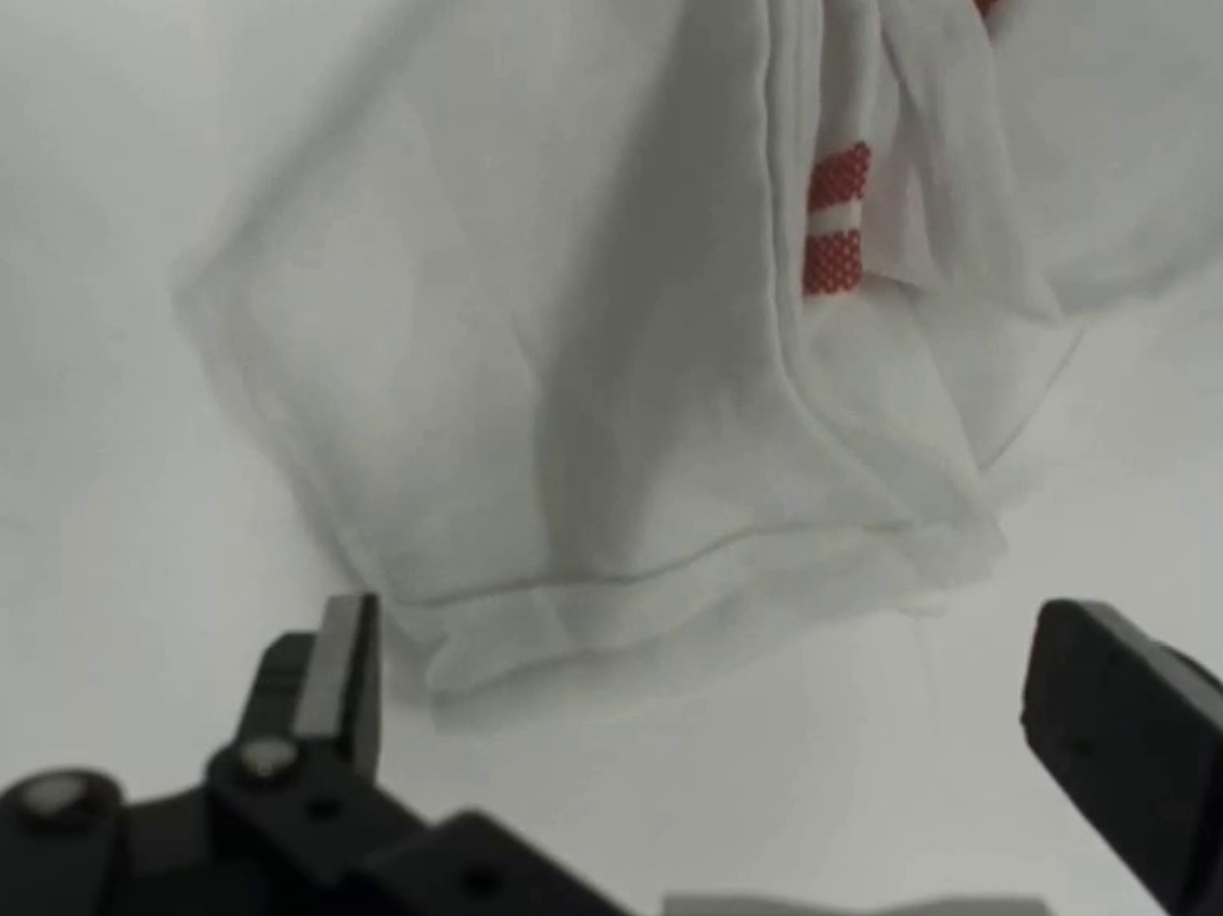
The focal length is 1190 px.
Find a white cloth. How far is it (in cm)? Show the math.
Pixel: (608, 441)
Endpoints: (206, 360), (1065, 190)
Size in pixels = √((1065 − 206)² + (360 − 190)²) = 876 px
Actual size ≈ 20.1 cm
Distance from the camera = focal length × actual size / size in pixels = 1190 × 20.1 / 876 = 27.3 cm
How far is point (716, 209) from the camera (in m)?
0.26
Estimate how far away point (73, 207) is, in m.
0.28
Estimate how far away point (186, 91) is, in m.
0.26
